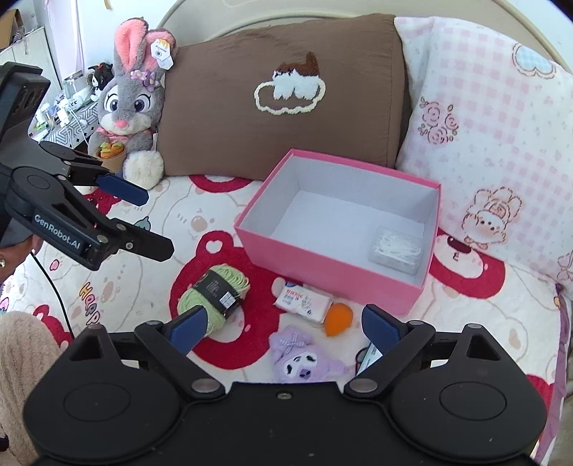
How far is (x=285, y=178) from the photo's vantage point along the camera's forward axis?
0.50 meters

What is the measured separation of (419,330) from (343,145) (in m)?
0.41

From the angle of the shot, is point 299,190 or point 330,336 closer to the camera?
point 330,336

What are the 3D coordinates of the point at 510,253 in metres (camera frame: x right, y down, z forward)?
(0.427, 0.011, 0.369)

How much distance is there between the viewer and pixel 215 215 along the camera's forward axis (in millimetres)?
565

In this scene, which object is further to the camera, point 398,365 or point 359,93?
point 359,93

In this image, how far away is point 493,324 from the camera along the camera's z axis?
1.077ft

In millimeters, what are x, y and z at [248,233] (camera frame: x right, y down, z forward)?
(-52, -22, 385)

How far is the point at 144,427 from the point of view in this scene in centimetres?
4.0

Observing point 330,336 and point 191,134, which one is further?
point 191,134

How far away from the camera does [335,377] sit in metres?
0.34

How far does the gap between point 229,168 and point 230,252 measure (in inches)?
8.59

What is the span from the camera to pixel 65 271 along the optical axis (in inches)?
20.61

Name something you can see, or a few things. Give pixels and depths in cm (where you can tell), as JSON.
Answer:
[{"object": "pink checked pillow", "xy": [484, 143], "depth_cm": 29.9}, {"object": "clear packet", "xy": [396, 251]}, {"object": "brown cushion", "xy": [279, 108], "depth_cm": 44.6}, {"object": "orange sponge", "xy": [338, 317], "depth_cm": 37.2}, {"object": "open pink box", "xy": [322, 272], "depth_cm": 37.4}, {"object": "purple plush", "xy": [304, 355], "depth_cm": 34.1}]

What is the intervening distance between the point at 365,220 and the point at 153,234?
0.41 m

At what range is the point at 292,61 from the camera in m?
0.40

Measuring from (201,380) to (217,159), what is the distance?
594 mm

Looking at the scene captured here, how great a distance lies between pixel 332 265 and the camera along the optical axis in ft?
1.13
